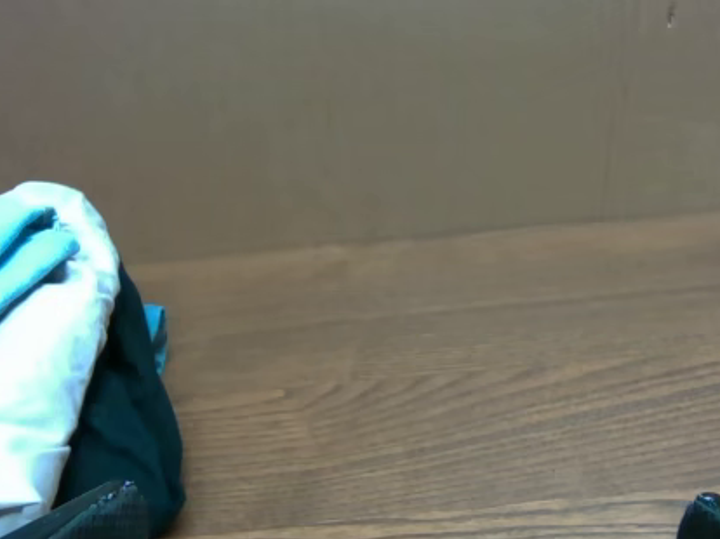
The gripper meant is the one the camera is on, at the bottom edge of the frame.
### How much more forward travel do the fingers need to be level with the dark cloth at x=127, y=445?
The remaining forward travel before the fingers are even with the dark cloth at x=127, y=445 is 149 mm.

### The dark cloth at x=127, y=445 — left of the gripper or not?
Yes.

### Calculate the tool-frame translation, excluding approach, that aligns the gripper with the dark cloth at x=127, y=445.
The sideways and vertical offset from the gripper's axis to the dark cloth at x=127, y=445 is 142 mm to the left and 108 mm down.

